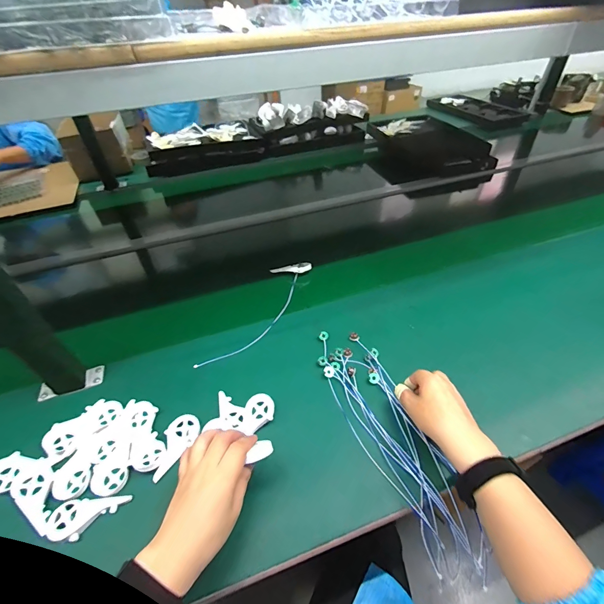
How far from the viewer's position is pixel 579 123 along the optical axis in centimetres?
171.1

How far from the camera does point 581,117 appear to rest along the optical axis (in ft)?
5.462

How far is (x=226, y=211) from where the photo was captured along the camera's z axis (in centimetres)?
141.9

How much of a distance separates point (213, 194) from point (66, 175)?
1.736ft

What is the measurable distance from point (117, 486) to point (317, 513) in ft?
0.891

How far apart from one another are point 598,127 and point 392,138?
1.118m

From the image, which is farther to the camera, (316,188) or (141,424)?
(316,188)

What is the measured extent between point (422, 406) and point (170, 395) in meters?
0.391

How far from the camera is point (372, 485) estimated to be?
438mm

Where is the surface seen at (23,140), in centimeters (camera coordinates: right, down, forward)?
(-106.6, -61.8, 125.4)

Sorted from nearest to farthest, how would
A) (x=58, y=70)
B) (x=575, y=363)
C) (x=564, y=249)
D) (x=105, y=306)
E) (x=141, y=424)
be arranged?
(x=58, y=70) → (x=141, y=424) → (x=575, y=363) → (x=564, y=249) → (x=105, y=306)

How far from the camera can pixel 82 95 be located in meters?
0.363

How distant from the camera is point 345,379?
549 mm

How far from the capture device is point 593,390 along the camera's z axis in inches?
20.36

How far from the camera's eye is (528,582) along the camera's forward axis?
296 mm

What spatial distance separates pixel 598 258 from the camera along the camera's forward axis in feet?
2.387

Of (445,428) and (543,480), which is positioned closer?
(445,428)

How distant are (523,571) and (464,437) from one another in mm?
119

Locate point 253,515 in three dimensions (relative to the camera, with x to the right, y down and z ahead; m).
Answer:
(-0.062, 0.271, 0.416)

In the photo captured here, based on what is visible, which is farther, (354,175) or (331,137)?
(354,175)

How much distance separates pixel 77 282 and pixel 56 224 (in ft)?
0.998

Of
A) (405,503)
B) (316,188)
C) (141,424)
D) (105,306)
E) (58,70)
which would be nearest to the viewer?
(58,70)

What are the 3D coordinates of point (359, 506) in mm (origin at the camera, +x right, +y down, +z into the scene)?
(75, 263, 422)
